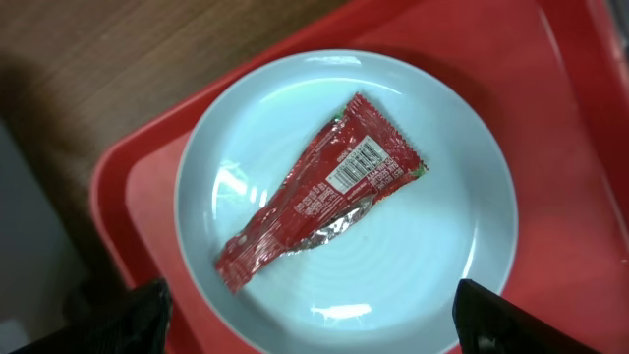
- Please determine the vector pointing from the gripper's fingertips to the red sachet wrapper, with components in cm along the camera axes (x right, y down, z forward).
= 2.6, -4.3, 7.7
